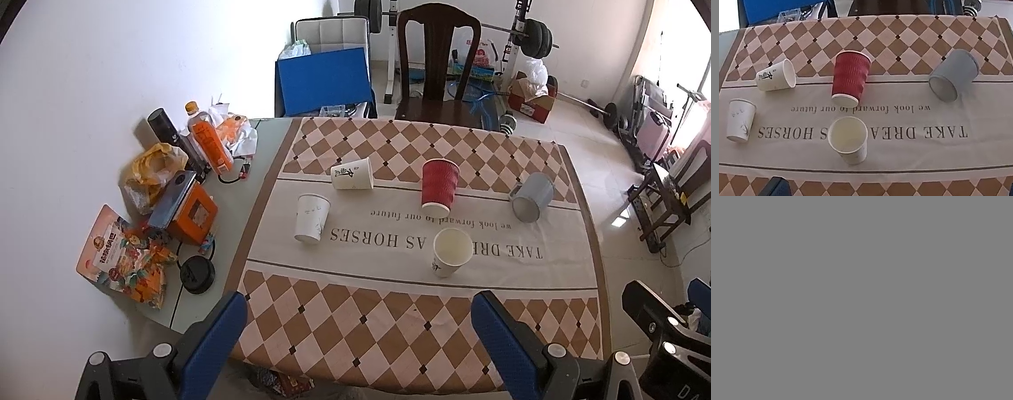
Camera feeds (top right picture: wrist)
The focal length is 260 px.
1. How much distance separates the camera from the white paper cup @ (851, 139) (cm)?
48.9 cm
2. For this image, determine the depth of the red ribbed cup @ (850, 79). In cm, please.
56.9 cm
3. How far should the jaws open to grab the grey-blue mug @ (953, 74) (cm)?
8.3 cm
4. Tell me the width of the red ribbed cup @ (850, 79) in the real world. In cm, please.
7.3 cm
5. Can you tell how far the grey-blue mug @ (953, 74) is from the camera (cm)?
56.5 cm
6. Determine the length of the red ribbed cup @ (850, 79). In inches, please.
5.0 in
